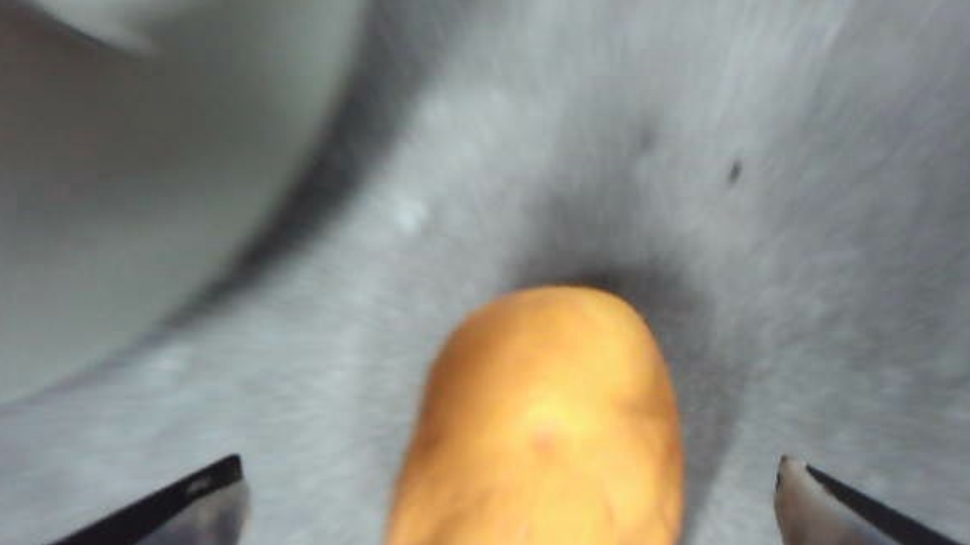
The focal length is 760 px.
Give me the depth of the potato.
146 mm
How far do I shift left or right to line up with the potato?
Right 5 mm
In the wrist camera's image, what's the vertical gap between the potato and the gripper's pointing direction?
Down 8 mm
